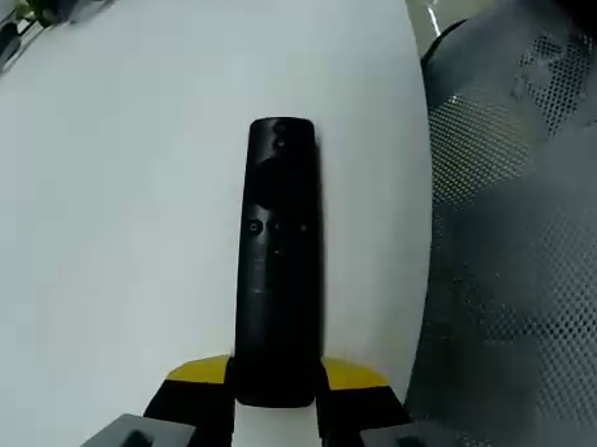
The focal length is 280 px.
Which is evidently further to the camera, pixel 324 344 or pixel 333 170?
pixel 333 170

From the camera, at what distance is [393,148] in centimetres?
15.8

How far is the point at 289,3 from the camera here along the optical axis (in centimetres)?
21.7

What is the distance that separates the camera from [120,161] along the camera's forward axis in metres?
0.154

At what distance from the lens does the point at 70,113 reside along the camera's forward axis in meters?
0.170

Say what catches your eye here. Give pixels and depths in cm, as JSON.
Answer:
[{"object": "remote", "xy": [278, 259], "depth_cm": 11.2}]

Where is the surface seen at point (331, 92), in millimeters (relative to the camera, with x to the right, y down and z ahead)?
(23, -89, 172)

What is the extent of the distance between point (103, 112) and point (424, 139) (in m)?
0.243

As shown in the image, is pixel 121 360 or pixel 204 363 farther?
pixel 121 360

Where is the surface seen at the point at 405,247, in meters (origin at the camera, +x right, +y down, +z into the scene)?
(0.057, 0.013, 0.139)

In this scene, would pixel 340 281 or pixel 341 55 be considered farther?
pixel 341 55

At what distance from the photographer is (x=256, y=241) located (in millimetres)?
114

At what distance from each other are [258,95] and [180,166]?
71mm

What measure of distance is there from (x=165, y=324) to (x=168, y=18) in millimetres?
297

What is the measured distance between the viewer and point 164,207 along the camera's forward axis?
0.144m

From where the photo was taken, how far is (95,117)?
16.7cm

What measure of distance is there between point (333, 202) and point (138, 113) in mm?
154

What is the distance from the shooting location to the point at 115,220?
14.1 centimetres
